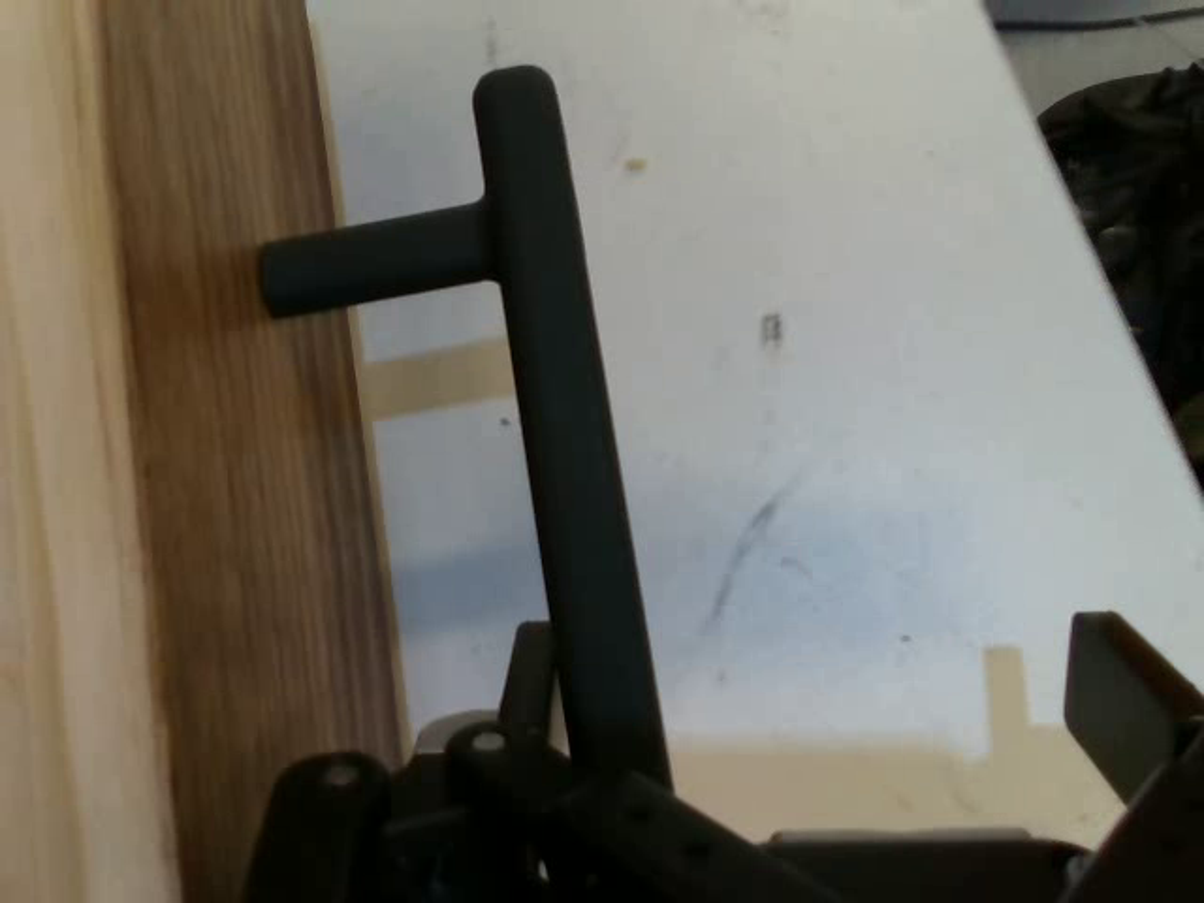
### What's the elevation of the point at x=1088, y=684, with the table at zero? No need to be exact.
7 cm

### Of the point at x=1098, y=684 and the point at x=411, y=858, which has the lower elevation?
the point at x=1098, y=684

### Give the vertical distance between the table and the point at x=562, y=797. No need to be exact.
13 cm

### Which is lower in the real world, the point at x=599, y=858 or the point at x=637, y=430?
the point at x=637, y=430

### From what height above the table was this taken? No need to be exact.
25 cm

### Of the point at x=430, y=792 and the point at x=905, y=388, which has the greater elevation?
the point at x=430, y=792

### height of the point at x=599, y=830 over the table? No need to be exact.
14 cm

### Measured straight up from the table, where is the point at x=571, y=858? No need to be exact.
13 cm

